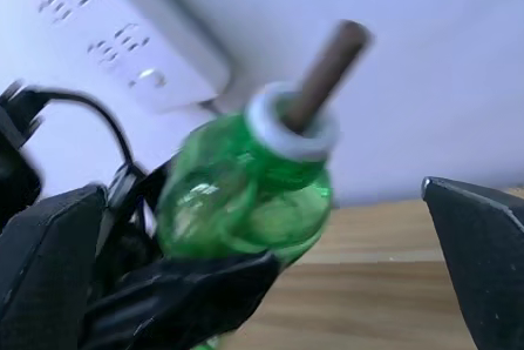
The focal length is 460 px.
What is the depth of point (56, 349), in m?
0.075
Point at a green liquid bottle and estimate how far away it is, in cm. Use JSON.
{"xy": [246, 188], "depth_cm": 11.6}
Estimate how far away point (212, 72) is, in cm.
30.6
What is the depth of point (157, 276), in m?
0.127
